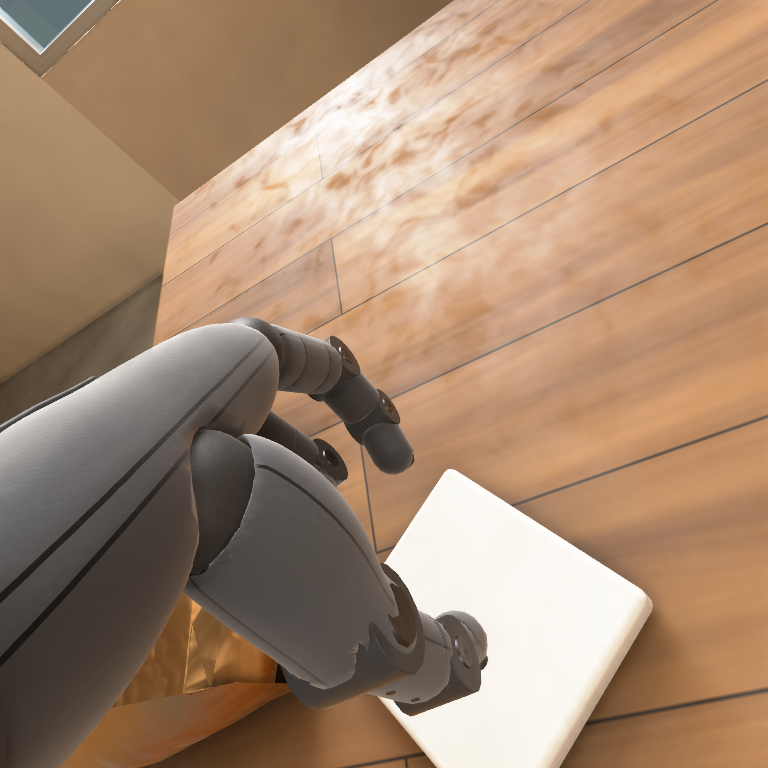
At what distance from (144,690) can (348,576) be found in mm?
209

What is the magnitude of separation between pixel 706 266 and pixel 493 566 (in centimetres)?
18.1

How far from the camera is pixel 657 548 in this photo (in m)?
0.210

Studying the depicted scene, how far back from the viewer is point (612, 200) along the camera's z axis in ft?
0.987

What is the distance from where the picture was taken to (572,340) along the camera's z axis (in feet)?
0.895

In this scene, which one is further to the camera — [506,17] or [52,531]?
[506,17]

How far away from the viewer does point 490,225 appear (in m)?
0.343

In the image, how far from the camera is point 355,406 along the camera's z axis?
18.0 cm

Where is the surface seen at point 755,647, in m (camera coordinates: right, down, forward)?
(0.132, 0.094, 0.181)

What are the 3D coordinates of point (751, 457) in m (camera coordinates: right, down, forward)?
(0.150, 0.030, 0.207)

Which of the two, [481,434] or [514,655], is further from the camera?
[481,434]

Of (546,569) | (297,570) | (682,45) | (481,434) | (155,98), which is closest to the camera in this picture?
(297,570)

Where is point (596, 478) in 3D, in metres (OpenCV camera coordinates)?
(0.098, 0.044, 0.235)

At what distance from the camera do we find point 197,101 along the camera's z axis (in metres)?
1.838

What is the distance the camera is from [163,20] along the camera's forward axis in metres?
1.632

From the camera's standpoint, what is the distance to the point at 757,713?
6.82 inches

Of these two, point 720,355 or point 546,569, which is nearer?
point 546,569

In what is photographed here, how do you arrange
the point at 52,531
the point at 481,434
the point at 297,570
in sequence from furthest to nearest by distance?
the point at 481,434, the point at 297,570, the point at 52,531

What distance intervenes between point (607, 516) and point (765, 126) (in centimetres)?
22.7

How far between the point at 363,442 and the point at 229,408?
94 millimetres

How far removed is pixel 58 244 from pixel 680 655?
262.8 centimetres

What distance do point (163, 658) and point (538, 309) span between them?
264 millimetres

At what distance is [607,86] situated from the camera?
0.346 meters
